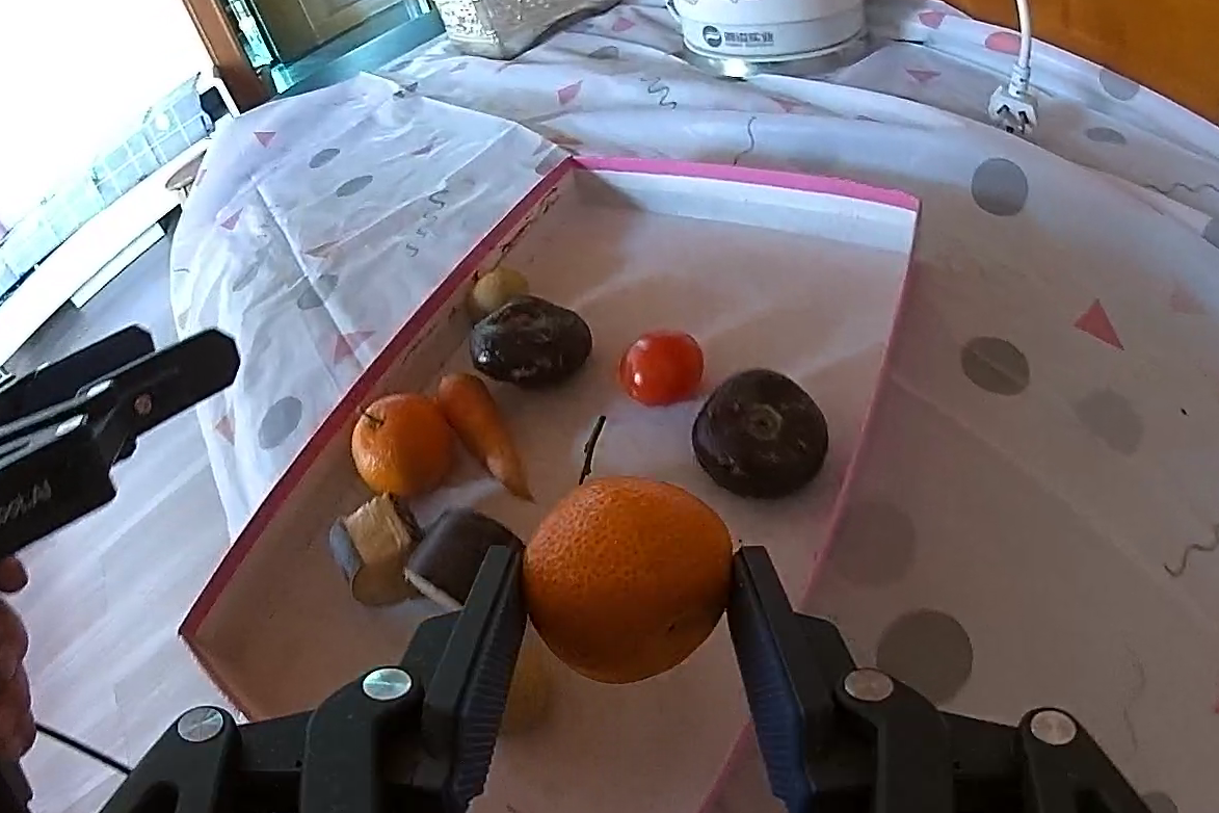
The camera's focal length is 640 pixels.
For an observer way out past the small red tomato-like fruit at pixel (665,363) and the orange at pixel (630,559), facing the camera, which would be the background object, the orange at pixel (630,559) or the small red tomato-like fruit at pixel (665,363)? Return JSON. -> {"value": "the orange"}
Moving straight from the camera at a steady speed, which of the small red tomato-like fruit at pixel (665,363) or the orange at pixel (630,559) would be reached later? Return JSON. -> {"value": "the small red tomato-like fruit"}
